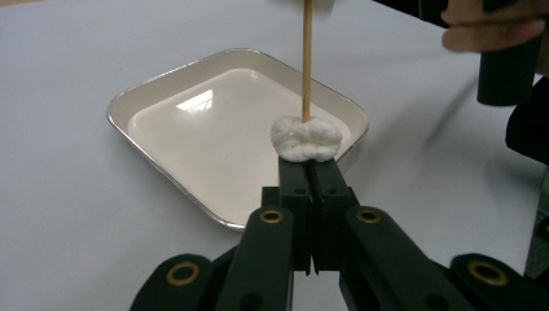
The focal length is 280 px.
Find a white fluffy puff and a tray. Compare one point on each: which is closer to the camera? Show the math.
White fluffy puff: at (307, 140), depth ≈ 9.7 cm
Tray: at (194, 118), depth ≈ 21.8 cm
Compare the depths: 9.7 < 21.8
Answer: white fluffy puff
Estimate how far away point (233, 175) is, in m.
0.19
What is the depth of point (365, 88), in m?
0.28
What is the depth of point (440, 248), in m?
0.17
